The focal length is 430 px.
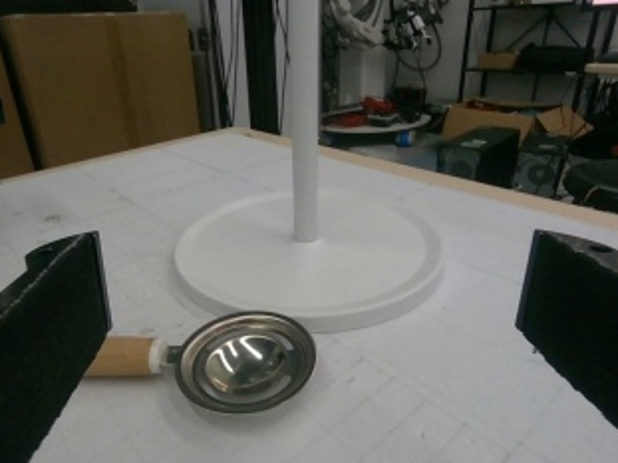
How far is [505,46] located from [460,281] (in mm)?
3063

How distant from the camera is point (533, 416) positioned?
205 millimetres

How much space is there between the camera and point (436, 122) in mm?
3121

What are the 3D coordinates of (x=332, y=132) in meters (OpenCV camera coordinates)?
(0.154, -0.668, 2.929)

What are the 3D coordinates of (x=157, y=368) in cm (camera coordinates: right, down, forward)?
(-7.9, 7.1, 21.8)

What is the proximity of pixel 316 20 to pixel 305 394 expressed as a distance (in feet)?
0.739

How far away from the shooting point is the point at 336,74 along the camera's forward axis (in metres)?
3.082

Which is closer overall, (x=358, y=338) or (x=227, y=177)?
(x=358, y=338)

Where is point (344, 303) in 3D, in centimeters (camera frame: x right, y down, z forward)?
(2.1, 4.3, 26.3)

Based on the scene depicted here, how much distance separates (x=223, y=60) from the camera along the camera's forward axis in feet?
5.551

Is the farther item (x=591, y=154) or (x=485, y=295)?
(x=591, y=154)

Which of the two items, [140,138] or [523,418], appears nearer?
[523,418]

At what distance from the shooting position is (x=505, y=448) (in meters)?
0.190

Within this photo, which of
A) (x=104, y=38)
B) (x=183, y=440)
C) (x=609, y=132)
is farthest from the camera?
(x=609, y=132)

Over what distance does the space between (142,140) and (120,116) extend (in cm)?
14.9

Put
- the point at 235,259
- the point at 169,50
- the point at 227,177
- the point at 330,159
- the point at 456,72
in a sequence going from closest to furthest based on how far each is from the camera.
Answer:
the point at 235,259, the point at 227,177, the point at 330,159, the point at 169,50, the point at 456,72

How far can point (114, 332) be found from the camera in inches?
10.09

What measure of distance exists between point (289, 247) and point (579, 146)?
2.674m

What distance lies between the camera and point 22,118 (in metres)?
1.707

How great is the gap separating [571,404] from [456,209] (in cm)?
23.0

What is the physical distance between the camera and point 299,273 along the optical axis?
29.6cm

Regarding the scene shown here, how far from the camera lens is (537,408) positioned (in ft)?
0.684

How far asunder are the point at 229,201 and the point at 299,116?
0.577ft
